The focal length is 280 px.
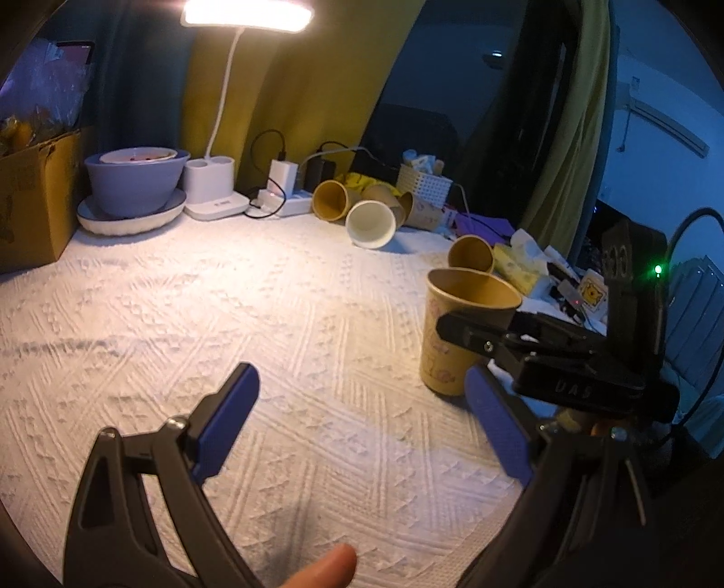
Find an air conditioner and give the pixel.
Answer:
(665, 125)

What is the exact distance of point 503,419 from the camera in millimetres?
78

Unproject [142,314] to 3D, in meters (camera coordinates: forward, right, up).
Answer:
(0.171, -0.175, -0.017)

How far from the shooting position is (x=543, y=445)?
0.199 ft

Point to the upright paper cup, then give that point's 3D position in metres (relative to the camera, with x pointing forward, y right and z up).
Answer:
(444, 365), at (0.187, 0.060, -0.052)

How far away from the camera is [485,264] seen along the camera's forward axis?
38.0 centimetres

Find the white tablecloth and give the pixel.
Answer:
(226,317)

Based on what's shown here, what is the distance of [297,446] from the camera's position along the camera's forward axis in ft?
0.457

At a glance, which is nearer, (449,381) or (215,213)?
(449,381)

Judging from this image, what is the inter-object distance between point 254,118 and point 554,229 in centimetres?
119.2

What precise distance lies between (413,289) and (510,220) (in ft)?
3.271

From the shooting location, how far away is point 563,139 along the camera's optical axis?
795 mm

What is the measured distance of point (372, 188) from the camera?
0.512 m

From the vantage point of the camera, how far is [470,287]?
0.213 metres

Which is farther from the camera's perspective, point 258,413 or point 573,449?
point 258,413

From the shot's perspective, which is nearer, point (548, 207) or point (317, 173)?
point (317, 173)

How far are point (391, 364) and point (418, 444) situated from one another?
0.074 metres

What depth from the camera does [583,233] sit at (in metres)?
0.930

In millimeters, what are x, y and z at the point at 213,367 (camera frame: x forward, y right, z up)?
(163, -99, -50)

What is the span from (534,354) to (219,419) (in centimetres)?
14.4
